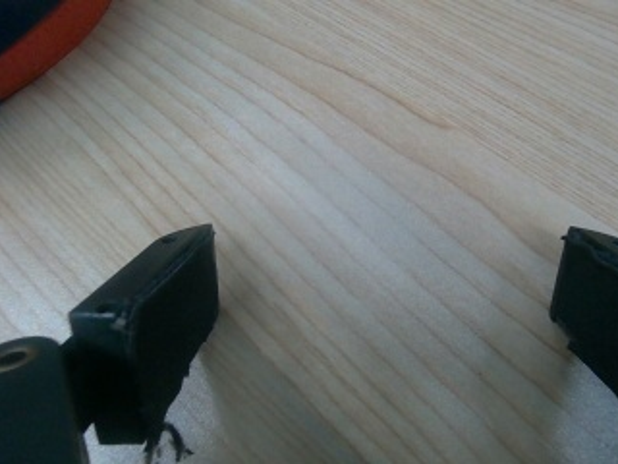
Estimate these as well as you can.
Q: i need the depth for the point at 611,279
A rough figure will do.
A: 7 cm.
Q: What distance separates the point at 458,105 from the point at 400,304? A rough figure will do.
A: 7 cm.
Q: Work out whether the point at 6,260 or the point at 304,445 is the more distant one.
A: The point at 6,260.
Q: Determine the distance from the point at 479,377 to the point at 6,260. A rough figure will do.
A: 12 cm.
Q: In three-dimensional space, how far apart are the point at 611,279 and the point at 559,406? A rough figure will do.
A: 4 cm.
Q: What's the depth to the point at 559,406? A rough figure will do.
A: 9 cm.
